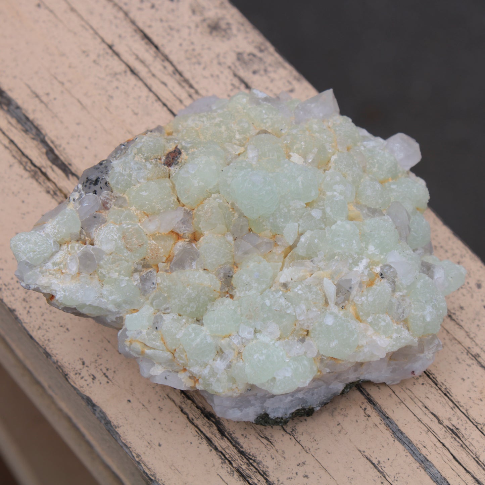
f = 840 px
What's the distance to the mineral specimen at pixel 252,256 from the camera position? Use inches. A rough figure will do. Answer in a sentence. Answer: Measured from the camera, the mineral specimen at pixel 252,256 is 8 in away.
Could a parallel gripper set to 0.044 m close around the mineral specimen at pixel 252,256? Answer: No.
